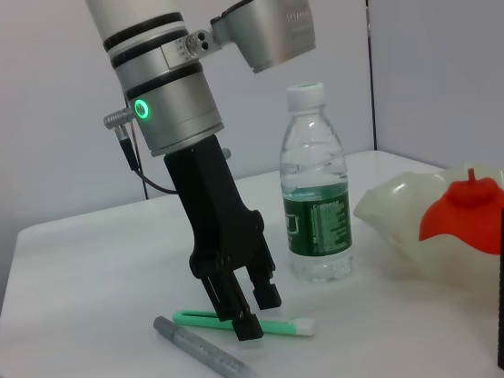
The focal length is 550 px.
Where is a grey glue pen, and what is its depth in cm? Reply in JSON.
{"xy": [206, 352], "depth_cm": 41.3}
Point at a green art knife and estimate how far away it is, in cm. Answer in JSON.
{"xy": [279, 327], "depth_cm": 43.4}
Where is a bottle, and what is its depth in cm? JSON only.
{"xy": [316, 186], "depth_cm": 47.8}
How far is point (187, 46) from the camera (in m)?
0.348
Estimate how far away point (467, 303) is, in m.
0.444
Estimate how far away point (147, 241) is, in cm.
69.1
